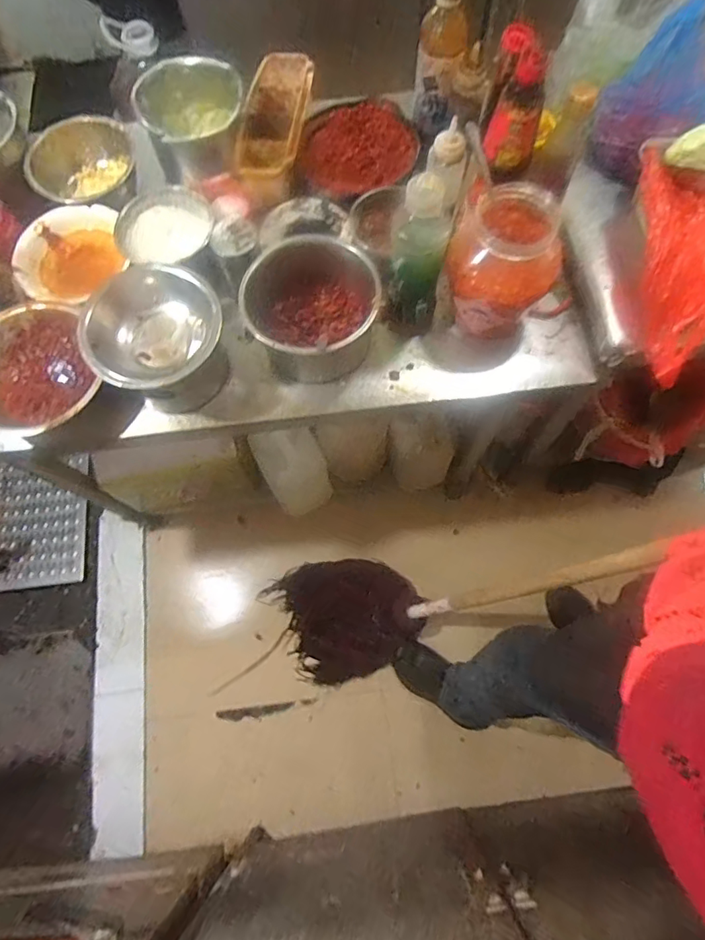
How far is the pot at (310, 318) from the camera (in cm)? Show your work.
Edges: (309, 234), (309, 384)
Actual span ~ 20.5 cm
Apparent span = 384 - 234 = 150 px
Focal length ~ 500 px
Distance = focal length * actual span / apparent span = 500 * 20.5 / 150 = 68.3 cm
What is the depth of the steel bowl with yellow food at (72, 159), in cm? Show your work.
Edges: (23, 159), (134, 159)
Actual span ~ 17.0 cm
Apparent span = 134 - 23 = 111 px
Distance = focal length * actual span / apparent span = 500 * 17.0 / 111 = 76.6 cm
